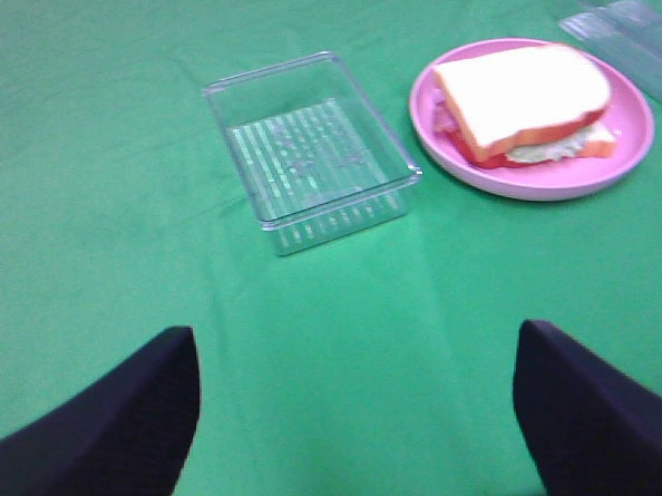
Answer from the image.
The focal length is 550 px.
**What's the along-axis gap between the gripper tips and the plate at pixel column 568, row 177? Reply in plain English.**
Still 357mm.

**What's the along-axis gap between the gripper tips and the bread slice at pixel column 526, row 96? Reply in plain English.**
Still 379mm.

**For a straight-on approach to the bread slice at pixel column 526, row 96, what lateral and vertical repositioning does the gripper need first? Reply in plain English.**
Move 154mm to the right and 1mm up to align with the bread slice at pixel column 526, row 96.

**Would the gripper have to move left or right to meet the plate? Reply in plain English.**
The answer is right.

